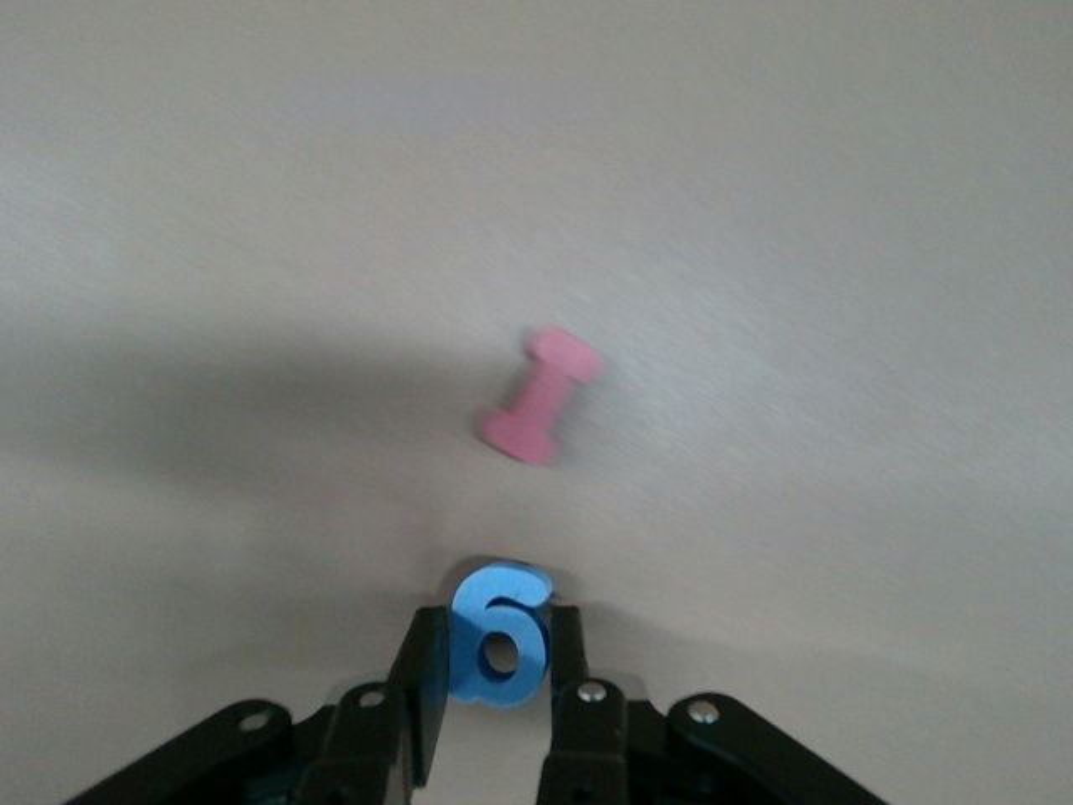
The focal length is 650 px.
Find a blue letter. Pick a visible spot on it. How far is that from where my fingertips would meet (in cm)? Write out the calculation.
Where the fingertips would meet: at (497, 641), depth ≈ 16.4 cm
Blue letter: at (500, 633), depth ≈ 16.4 cm
Forward = object depth - fingertip depth = 16.4 - 16.4 = 0.0 cm
Right of the fingertips ≈ 0.1 cm
Down from the fingertips ≈ -0.2 cm
Total distance = sqrt(forward^2 + right^2 + down^2) = sqrt(0.0^2 + 0.1^2 + (-0.2)^2) = 0.2 cm
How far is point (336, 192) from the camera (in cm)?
15.6
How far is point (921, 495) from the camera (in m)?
0.171
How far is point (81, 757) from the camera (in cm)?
15.4
